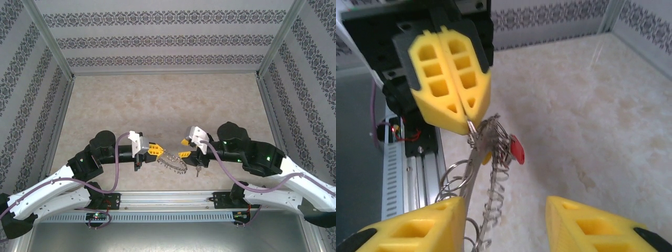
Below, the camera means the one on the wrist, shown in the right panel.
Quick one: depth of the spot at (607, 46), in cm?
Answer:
It's 75.1 cm away.
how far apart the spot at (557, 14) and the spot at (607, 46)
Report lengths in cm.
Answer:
That's roughly 22.1 cm.
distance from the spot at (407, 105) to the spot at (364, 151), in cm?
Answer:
They're about 17.1 cm apart.
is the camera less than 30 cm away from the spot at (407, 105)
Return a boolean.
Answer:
False
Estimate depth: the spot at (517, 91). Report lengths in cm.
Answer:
It's about 59.8 cm away.
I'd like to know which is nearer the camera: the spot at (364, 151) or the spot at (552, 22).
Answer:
The spot at (364, 151) sits closer.
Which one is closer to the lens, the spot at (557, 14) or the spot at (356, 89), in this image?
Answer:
The spot at (356, 89) is closest.
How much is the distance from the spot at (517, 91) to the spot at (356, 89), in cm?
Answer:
Straight line: 46.3 cm.
